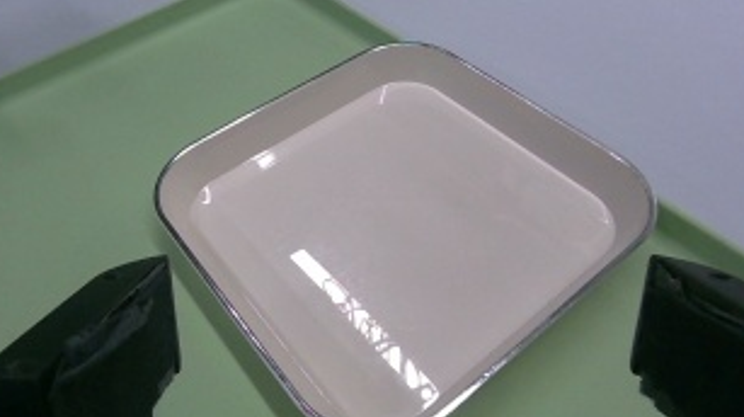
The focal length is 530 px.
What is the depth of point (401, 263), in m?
0.204
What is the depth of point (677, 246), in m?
0.196
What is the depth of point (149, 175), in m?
0.243
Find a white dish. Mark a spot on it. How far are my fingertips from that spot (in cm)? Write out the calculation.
Where the fingertips would meet: pixel (401, 280), depth ≈ 11.2 cm
White dish: pixel (398, 216), depth ≈ 21.7 cm
Forward = object depth − fingertip depth = 21.7 − 11.2 = 10.5 cm
Right of the fingertips ≈ 0.7 cm
Down from the fingertips ≈ -2.0 cm
Distance = √(forward² + right² + down²) = √(10.5² + 0.7² + (-2.0)²) = 10.7 cm
